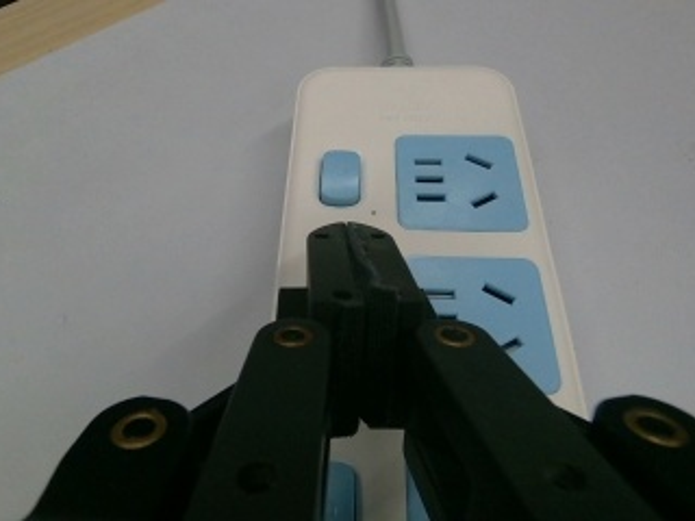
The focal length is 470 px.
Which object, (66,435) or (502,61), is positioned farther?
(502,61)

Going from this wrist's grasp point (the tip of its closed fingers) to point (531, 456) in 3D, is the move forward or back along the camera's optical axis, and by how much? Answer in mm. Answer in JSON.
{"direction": "back", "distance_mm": 59}

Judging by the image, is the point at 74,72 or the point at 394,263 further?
the point at 74,72

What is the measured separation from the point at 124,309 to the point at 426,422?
0.112 metres

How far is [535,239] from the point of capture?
0.125m

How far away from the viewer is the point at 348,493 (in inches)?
3.41

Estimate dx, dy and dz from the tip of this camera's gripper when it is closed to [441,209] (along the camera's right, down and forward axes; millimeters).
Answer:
(24, -16, 18)

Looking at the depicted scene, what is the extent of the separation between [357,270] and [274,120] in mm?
121

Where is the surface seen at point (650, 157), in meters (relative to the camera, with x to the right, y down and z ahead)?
(0.110, -0.037, 0.179)

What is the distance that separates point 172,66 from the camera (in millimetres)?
206

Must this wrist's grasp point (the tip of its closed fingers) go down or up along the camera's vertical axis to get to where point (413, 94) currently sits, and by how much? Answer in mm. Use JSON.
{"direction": "up", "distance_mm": 56}

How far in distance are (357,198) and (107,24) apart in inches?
7.24

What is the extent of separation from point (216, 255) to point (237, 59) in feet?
0.335

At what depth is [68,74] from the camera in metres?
0.205

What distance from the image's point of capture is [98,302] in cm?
14.8

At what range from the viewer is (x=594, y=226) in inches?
6.42

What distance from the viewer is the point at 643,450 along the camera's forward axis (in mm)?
59

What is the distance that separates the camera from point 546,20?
219 mm

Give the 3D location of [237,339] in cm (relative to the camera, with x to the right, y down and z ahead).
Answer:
(-3.4, 2.4, 14.2)

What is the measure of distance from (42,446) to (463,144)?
5.85 inches

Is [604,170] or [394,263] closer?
[394,263]

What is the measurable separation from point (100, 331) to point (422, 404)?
0.371ft

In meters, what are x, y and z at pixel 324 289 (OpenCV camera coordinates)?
(-0.004, 0.005, 0.081)

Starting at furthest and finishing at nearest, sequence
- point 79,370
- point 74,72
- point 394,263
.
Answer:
point 74,72 → point 79,370 → point 394,263

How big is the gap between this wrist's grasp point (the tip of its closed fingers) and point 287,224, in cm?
2.7

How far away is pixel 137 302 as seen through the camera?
0.148m

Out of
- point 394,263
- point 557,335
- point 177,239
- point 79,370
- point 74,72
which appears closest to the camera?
point 394,263
